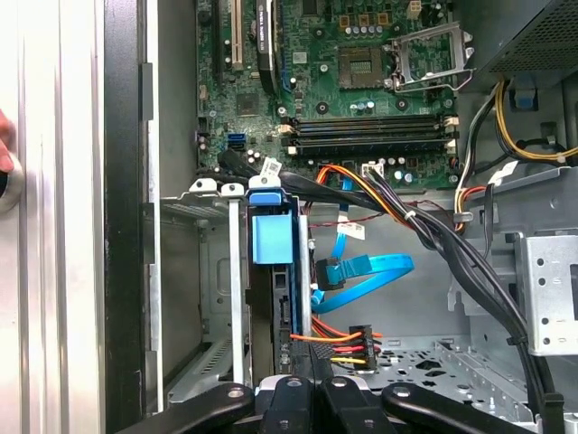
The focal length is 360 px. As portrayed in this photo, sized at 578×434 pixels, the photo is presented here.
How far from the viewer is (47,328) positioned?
1.176 ft

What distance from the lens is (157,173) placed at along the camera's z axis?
0.19 metres

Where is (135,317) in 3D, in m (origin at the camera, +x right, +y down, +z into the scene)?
(-0.076, 0.048, 0.178)

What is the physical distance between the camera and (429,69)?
1.104ft

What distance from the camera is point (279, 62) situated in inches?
11.87

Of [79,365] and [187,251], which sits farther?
[79,365]

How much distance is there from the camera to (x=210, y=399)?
0.10m

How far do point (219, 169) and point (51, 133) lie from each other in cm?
19.4

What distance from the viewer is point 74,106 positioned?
1.224ft

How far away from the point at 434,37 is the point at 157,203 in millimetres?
305

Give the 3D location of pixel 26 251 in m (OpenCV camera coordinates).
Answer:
(-0.268, 0.031, 0.364)

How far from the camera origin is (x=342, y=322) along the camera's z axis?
0.34 meters

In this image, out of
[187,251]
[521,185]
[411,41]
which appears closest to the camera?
[521,185]

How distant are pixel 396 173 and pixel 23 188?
376 mm

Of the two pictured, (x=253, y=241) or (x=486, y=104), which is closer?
(x=253, y=241)

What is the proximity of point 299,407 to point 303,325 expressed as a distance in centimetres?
10.5

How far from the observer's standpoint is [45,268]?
36.3cm

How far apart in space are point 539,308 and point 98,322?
1.207 feet

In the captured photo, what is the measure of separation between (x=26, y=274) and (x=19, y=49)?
240mm

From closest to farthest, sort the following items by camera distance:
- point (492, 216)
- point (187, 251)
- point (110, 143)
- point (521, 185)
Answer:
point (110, 143), point (521, 185), point (492, 216), point (187, 251)

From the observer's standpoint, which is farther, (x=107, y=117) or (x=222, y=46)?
(x=222, y=46)

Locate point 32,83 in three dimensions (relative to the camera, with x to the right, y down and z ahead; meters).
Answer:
(-0.271, -0.146, 0.377)

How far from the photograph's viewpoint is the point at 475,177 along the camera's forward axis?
0.34 metres
